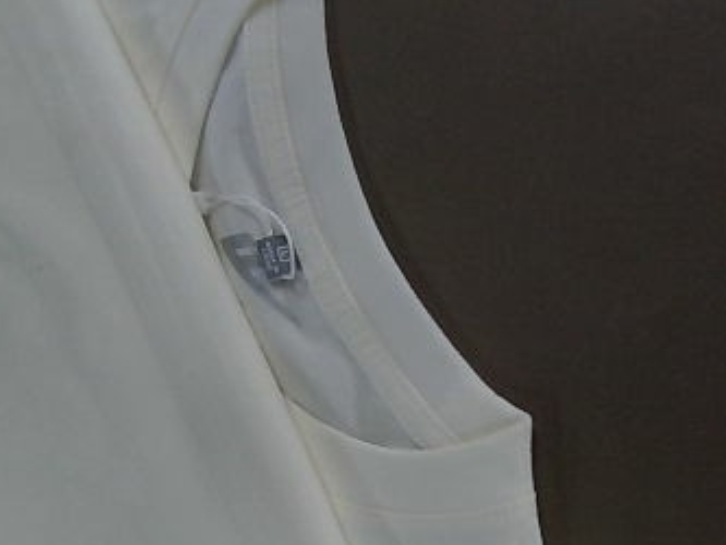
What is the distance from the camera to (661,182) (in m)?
0.288

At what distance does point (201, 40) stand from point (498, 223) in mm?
119

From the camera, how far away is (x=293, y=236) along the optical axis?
33.0cm

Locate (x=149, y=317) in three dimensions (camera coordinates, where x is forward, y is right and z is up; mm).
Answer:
(351, -72, -16)

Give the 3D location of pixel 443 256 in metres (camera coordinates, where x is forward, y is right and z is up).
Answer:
(0.314, 0.025, 0.005)

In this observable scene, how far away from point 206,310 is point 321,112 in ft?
0.248

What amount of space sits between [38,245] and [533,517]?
0.659ft

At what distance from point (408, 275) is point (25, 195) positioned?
0.149 m

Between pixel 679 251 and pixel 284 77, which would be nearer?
pixel 679 251

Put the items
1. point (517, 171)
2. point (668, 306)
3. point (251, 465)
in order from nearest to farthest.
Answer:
point (668, 306) < point (517, 171) < point (251, 465)

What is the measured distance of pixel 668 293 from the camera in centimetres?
28.4

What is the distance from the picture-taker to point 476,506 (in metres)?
0.300

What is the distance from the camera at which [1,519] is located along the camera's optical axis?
0.371 metres

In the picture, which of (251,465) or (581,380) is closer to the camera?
(581,380)

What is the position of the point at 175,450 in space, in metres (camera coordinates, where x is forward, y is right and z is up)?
(0.344, -0.063, -0.060)

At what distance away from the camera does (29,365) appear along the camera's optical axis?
1.215 ft

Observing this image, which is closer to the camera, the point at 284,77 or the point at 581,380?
the point at 581,380

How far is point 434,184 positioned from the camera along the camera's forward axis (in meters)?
0.317

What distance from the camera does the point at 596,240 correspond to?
0.966 ft

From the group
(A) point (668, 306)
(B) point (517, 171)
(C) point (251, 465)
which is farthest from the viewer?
(C) point (251, 465)

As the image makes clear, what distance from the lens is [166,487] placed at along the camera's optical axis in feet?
1.130

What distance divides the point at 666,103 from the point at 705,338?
0.069 m

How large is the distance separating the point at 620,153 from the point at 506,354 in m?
0.068
